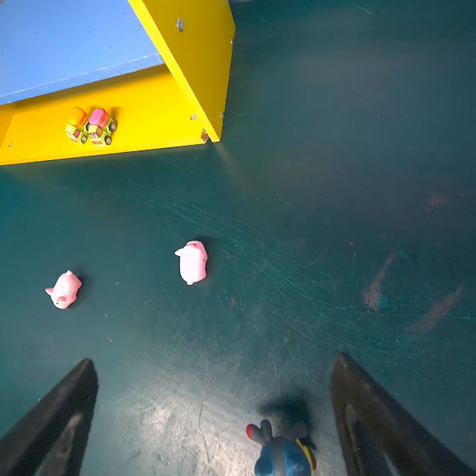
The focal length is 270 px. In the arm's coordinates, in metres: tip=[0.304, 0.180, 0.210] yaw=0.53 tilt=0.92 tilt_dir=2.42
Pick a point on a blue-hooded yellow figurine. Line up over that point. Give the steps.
Blue-hooded yellow figurine: at (285, 458)
Going straight down, the gripper lands at: (278, 347)
Gap right in the picture ≈ 0.004 m
Gap up in the picture ≈ -0.068 m
Picture right, in the arm's axes = (cos(yaw), sin(yaw)) = (cos(0.53), sin(0.53)) = (0.863, 0.506)
Picture up, in the arm's axes = (-sin(yaw), cos(yaw)) = (-0.506, 0.863)
Move = gap right * picture right + gap up * picture up = 0.004 * (0.863, 0.506) + (-0.068) * (-0.506, 0.863) = (0.038, -0.057) m
New position = tip + move = (0.304, 0.180) + (0.038, -0.057) = (0.342, 0.123) m
Distance to move = sqrt(0.038^2 + (-0.057)^2) = 0.069 m
Lined up before the move (within 0.02 m)? 0.069 >= 0.02, so no
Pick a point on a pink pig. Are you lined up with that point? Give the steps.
Pink pig: at (63, 293)
Going straight down, the gripper lands at: (278, 347)
Gap right in the picture ≈ -0.280 m
Gap up in the picture ≈ 0.062 m
Picture right, in the arm's axes = (cos(yaw), sin(yaw)) = (cos(0.53), sin(0.53)) = (0.863, 0.506)
Picture up, in the arm's axes = (-sin(yaw), cos(yaw)) = (-0.506, 0.863)
Move = gap right * picture right + gap up * picture up = -0.280 * (0.863, 0.506) + 0.062 * (-0.506, 0.863) = (-0.273, -0.088) m
New position = tip + move = (0.304, 0.180) + (-0.273, -0.088) = (0.031, 0.092) m
Distance to move = sqrt((-0.273)^2 + (-0.088)^2) = 0.287 m
Lined up (within 0.02 m)? 0.287 >= 0.02, so no
